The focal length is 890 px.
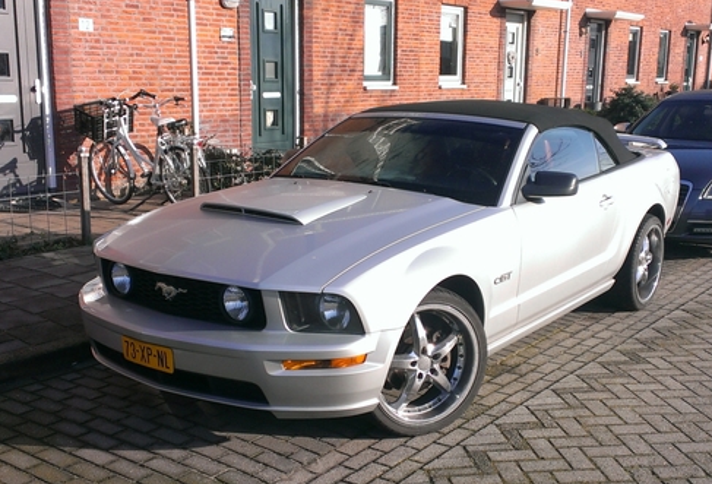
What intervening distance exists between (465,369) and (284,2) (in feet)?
31.4

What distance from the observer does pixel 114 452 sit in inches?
172

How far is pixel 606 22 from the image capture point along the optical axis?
22098 mm

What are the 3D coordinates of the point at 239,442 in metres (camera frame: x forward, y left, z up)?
(4.49, 0.59, -1.01)

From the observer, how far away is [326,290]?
13.1 feet

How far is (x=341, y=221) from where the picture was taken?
4.65 m

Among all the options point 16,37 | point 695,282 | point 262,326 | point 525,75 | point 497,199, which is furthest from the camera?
point 525,75

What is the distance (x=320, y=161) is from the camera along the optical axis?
5.92 m

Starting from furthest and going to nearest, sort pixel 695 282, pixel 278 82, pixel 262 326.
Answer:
pixel 278 82, pixel 695 282, pixel 262 326

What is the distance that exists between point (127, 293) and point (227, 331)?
82 cm

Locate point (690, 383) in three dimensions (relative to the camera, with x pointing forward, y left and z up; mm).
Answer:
(5351, -2052, -869)

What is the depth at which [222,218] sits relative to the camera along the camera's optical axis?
16.0 feet

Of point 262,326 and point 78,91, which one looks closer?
point 262,326

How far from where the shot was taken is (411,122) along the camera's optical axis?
19.2 ft

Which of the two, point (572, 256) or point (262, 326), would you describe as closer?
point (262, 326)

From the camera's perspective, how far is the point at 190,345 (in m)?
4.14

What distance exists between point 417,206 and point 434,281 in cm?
65

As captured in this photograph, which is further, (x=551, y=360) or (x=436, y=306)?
(x=551, y=360)

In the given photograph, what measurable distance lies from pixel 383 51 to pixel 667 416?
11.3 meters

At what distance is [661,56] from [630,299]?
21.6 metres

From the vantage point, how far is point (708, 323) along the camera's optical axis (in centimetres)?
670

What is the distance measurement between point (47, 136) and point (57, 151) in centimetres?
22

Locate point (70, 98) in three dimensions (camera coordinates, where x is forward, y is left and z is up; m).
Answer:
(10.39, 3.28, 1.65)
